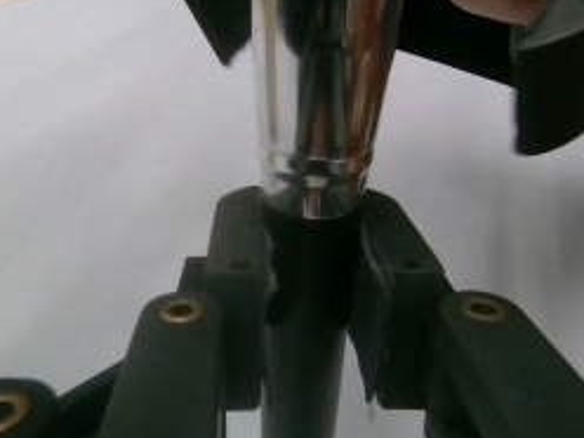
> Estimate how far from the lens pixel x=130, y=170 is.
27 cm or so.
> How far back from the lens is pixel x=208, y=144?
31 cm from the camera.
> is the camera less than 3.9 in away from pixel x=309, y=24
Yep.
